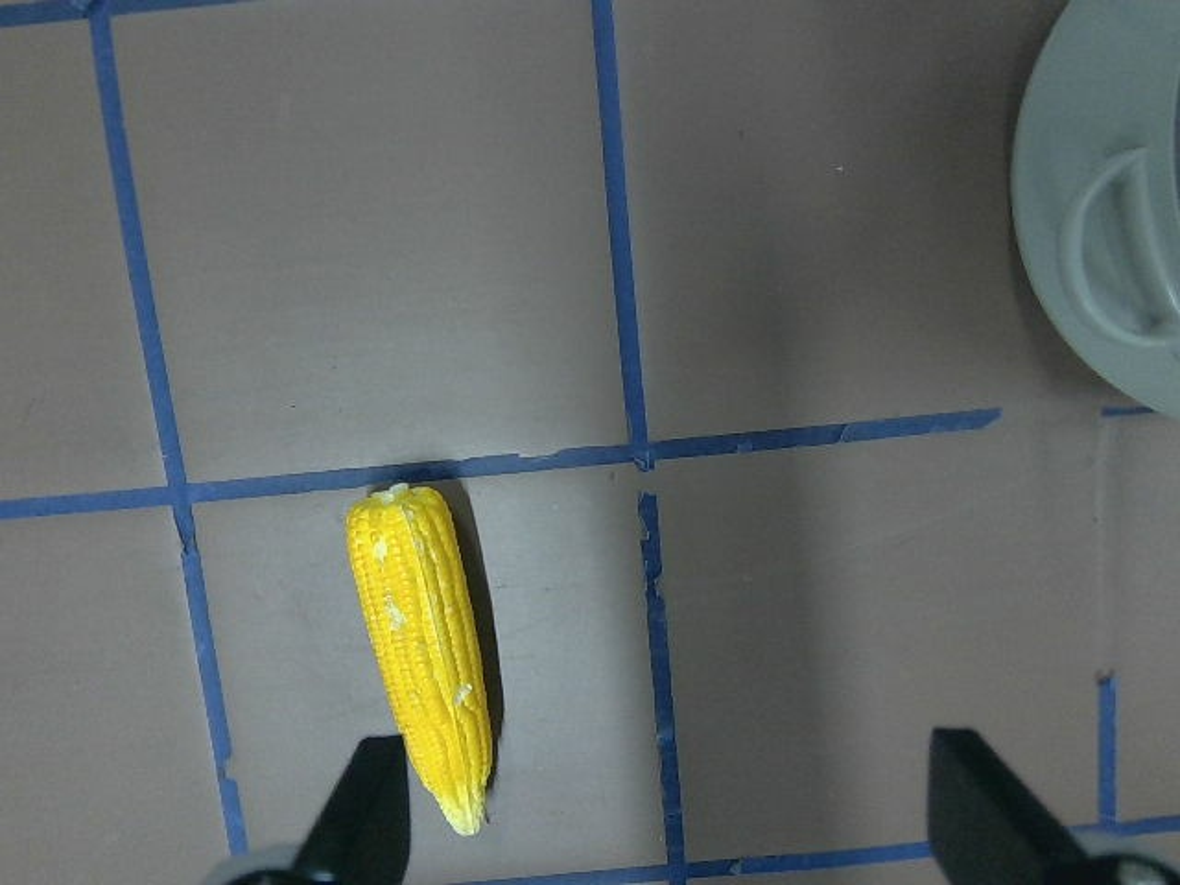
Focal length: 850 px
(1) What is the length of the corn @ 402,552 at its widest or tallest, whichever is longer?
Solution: It's 0.185 m long.
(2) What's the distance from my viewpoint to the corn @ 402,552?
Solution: About 0.399 m.
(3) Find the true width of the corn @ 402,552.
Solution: That'd be about 0.047 m.
